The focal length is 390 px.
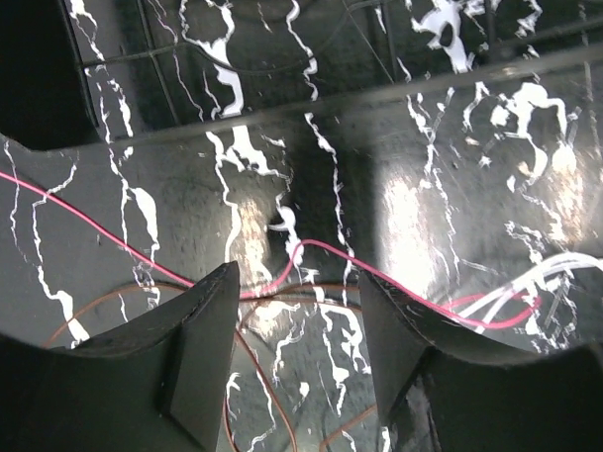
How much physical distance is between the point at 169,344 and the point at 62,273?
0.530ft

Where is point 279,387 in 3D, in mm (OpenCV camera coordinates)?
(-12, 86, 204)

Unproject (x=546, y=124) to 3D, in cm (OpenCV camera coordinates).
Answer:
(10.7, -4.5, 16.6)

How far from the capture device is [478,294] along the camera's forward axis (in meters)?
0.18

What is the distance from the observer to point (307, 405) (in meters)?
0.20

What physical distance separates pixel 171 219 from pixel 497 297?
16.3cm

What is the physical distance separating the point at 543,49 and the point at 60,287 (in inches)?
10.13

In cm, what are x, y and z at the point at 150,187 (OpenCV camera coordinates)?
(-7.4, -1.9, 18.9)

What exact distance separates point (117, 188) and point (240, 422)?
0.462 feet

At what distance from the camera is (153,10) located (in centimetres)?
17.2

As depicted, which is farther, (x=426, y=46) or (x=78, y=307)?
(x=78, y=307)

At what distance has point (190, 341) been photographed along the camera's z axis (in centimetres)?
8.6

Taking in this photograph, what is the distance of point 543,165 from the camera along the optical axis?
0.556ft

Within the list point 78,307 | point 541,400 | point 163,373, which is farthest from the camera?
point 78,307

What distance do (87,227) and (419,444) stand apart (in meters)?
0.18

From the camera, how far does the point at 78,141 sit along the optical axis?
186 millimetres

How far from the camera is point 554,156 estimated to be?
0.17 m

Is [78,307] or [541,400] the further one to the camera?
[78,307]

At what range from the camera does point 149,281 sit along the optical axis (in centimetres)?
19.9

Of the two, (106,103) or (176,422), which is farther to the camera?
(106,103)

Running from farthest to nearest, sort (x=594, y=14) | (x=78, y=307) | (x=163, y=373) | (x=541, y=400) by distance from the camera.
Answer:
(x=78, y=307) → (x=594, y=14) → (x=163, y=373) → (x=541, y=400)

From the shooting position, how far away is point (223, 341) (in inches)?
4.72

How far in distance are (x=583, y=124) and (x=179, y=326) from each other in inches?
7.17
